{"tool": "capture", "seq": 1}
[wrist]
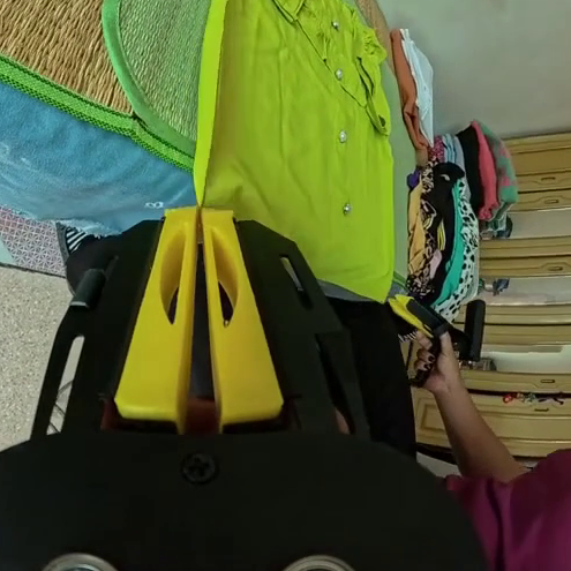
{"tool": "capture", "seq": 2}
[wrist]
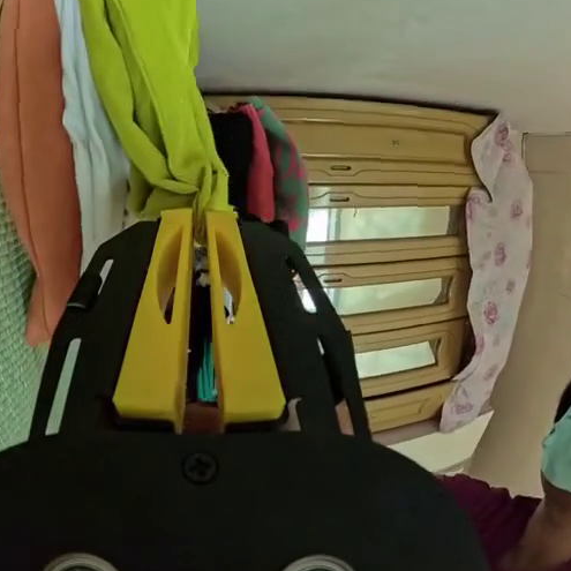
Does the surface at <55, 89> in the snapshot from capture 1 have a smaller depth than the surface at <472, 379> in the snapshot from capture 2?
Yes
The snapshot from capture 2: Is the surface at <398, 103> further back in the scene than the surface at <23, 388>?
Yes
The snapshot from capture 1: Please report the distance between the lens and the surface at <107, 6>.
~17.3 cm
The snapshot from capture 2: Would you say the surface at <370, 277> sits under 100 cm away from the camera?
No
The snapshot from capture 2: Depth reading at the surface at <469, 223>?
~166.2 cm
